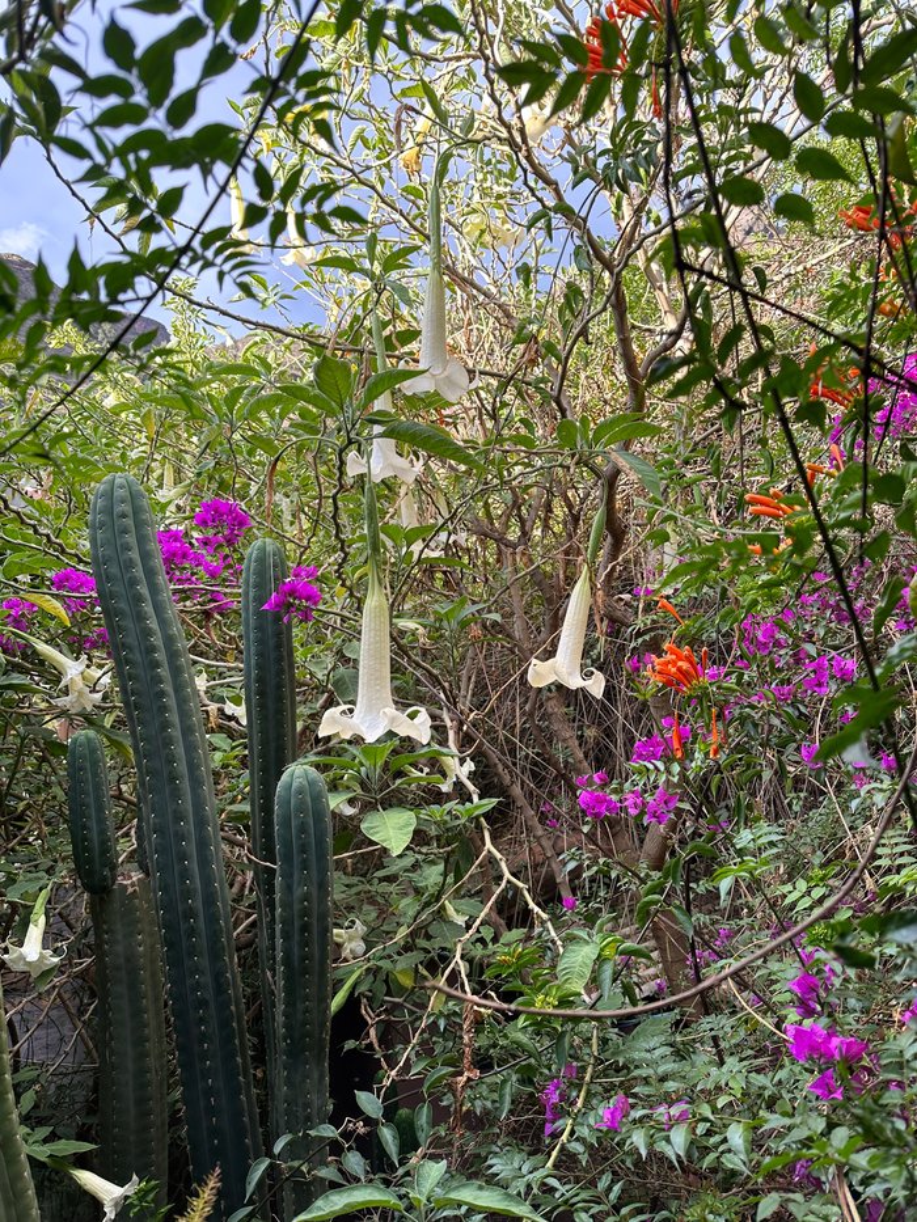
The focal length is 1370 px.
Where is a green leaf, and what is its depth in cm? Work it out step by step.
Pixel: (486, 1200)
Endpoints: (442, 1193), (544, 1220)
Size in the image = √((544 - 442)² + (1220 - 1193)²) = 106 px
True size ≈ 11.8 cm
Depth = focal length · true size / size in the image = 1370 · 11.8 / 106 = 152.5 cm
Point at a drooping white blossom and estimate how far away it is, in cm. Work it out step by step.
Pixel: (435, 320)
Endpoints: (435, 170), (448, 401)
Size in the image = √((448 - 435)² + (401 - 170)²) = 231 px
True size ≈ 30.2 cm
Depth = focal length · true size / size in the image = 1370 · 30.2 / 231 = 179.1 cm
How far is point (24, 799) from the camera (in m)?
2.702
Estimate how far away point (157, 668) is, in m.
2.071
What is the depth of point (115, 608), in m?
2.080
